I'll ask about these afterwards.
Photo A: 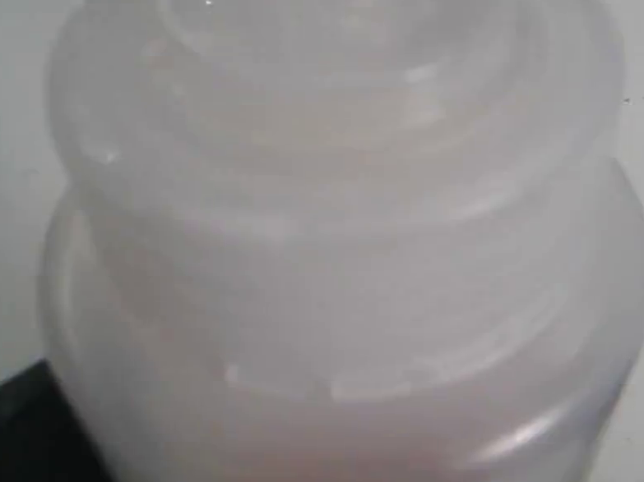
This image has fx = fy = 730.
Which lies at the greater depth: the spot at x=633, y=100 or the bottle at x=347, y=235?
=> the spot at x=633, y=100
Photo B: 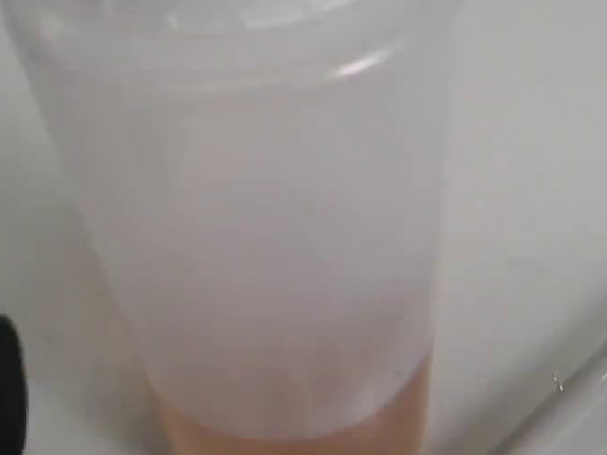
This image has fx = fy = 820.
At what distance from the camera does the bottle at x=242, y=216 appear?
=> about 12.9cm
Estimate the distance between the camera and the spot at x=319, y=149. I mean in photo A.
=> about 29.9cm
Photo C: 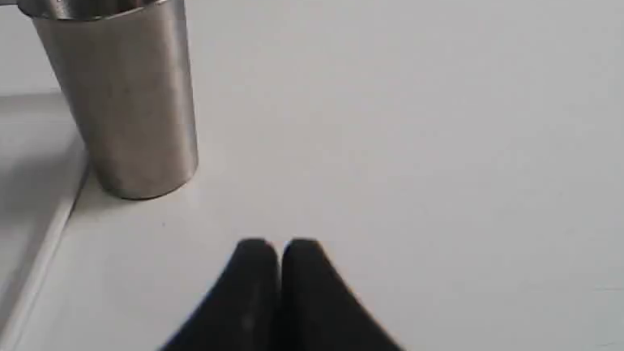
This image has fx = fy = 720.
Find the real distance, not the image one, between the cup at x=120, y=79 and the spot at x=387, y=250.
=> about 16.2cm
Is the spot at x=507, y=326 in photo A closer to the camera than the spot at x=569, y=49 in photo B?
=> yes
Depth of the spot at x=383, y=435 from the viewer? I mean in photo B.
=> about 19.6cm
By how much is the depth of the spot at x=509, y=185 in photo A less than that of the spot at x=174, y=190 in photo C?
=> 13.9cm
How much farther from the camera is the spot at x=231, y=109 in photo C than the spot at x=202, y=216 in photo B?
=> 36.3cm
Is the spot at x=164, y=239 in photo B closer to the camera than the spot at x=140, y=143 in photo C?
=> yes
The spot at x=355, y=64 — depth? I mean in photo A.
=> about 31.8cm
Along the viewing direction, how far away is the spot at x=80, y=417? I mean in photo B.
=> about 24.1cm
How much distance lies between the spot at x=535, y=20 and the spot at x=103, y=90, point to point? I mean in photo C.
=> about 35.4cm
